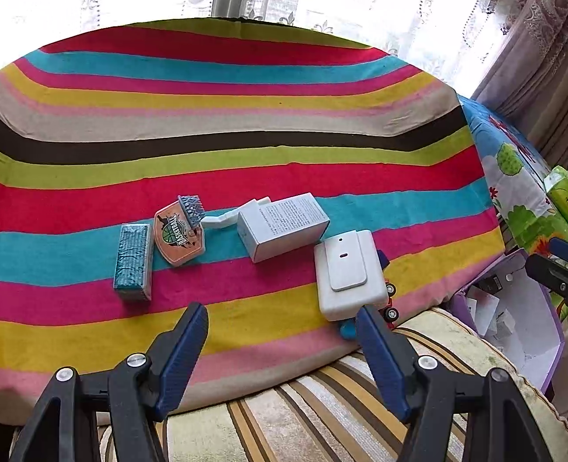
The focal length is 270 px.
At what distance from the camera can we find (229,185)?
32.5 centimetres

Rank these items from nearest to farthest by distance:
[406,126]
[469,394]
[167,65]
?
[469,394] < [167,65] < [406,126]

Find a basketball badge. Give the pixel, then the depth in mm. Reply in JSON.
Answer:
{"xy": [180, 235], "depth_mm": 247}

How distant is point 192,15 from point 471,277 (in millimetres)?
745

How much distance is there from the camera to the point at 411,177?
0.435 m

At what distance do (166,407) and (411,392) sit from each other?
0.073 m

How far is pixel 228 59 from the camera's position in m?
0.492

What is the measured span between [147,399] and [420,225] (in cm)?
38.8

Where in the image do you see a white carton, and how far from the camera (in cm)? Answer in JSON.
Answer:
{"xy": [283, 226], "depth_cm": 25.5}

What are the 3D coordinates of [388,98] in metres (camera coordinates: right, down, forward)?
(0.236, -0.302, 0.528)

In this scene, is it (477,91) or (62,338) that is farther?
(477,91)

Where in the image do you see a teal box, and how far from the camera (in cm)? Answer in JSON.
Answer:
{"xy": [134, 263], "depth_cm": 20.5}

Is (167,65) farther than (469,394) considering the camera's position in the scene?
Yes

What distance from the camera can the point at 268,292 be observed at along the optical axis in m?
0.251

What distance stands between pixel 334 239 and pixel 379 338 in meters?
0.188

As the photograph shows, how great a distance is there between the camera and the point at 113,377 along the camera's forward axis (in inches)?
2.37

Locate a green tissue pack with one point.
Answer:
(566,195)

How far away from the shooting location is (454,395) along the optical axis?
2.13 inches

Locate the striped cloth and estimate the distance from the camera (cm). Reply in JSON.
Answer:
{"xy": [242, 143], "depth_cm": 38.4}

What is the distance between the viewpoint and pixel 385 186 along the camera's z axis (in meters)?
0.396

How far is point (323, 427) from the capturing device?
0.145 metres

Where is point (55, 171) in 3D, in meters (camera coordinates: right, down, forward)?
(-0.297, -0.080, 0.252)
